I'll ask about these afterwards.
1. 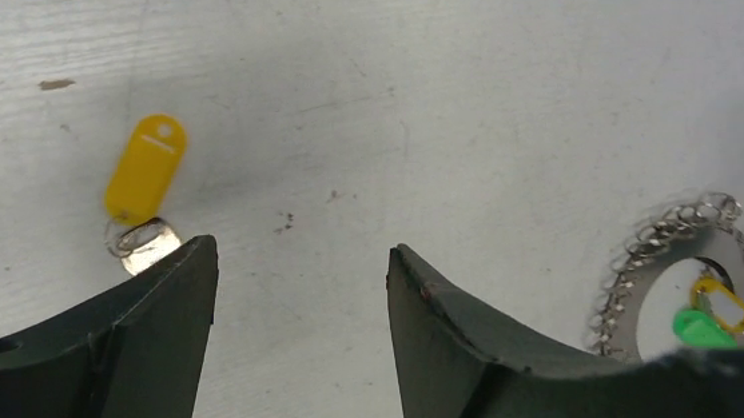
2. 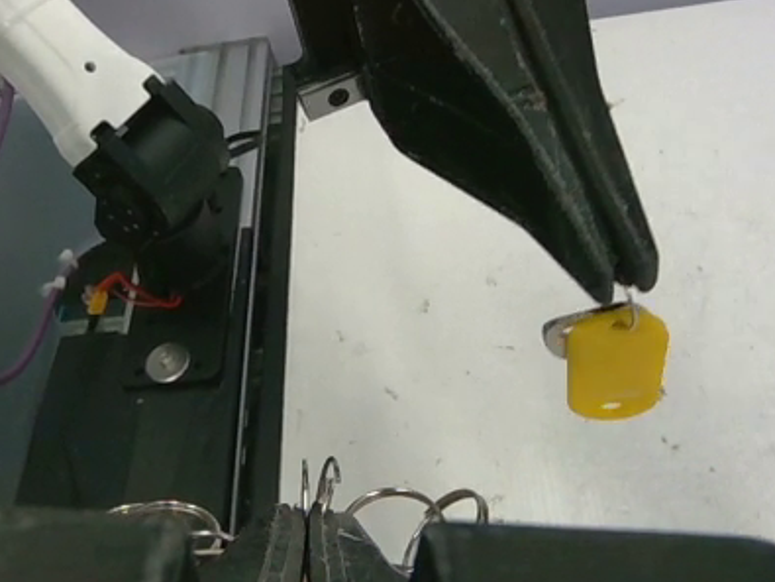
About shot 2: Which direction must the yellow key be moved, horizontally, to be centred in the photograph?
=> left
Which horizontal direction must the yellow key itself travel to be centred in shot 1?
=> right
